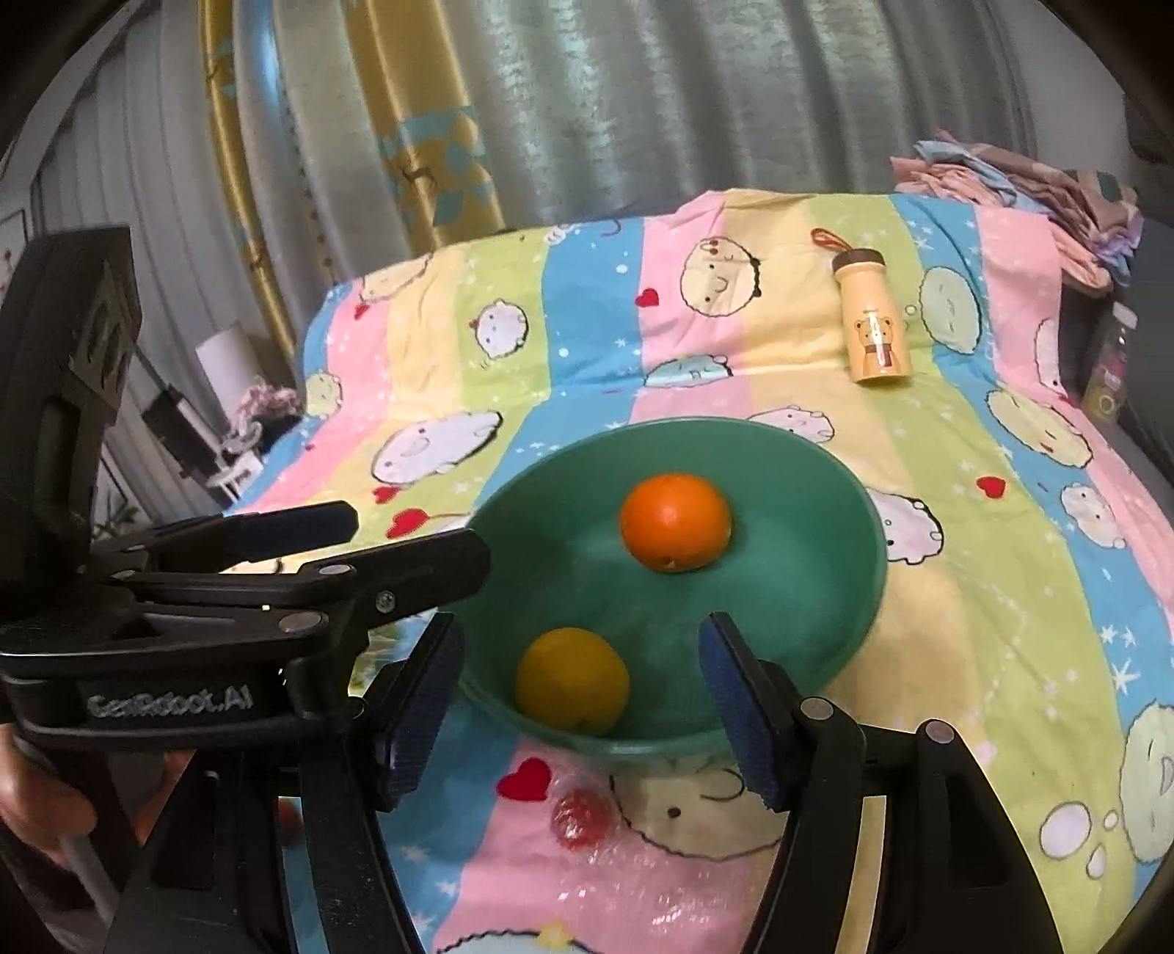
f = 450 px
need distance the orange seen at x=674, y=521 to the small yellow bottle seen at x=874, y=323
Give it in centimeters. Tell me briefly.

Straight line: 32.2 centimeters.

What's the camera depth reading for the orange seen at x=674, y=521? Give it in centimeters. Tell me briefly.

Close to 23.9 centimeters.

How wide is the orange seen at x=674, y=521, so I know how far to open the claw? Give it in centimeters. Tell me briefly.

About 6.3 centimeters.

